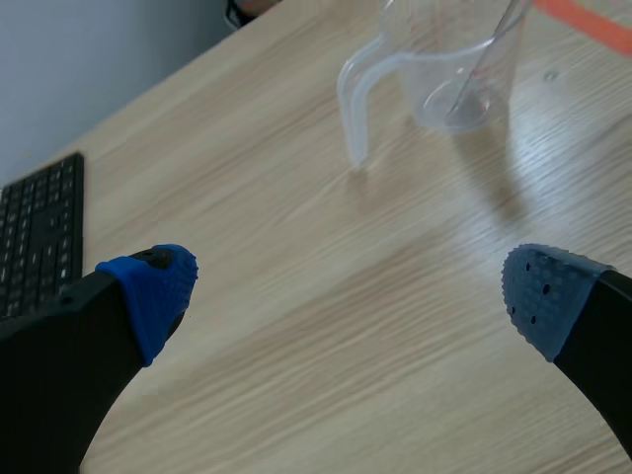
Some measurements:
(1) What's the range from the camera to the spot at (464, 400) in centimeters?
Solution: Approximately 21.7 cm
(2) Range to the spot at (512, 89) in centimeters?
Solution: Approximately 30.0 cm
(3) Let me check the distance from the spot at (512, 89) to the spot at (276, 89). (in centimeters)
Solution: Approximately 22.9 cm
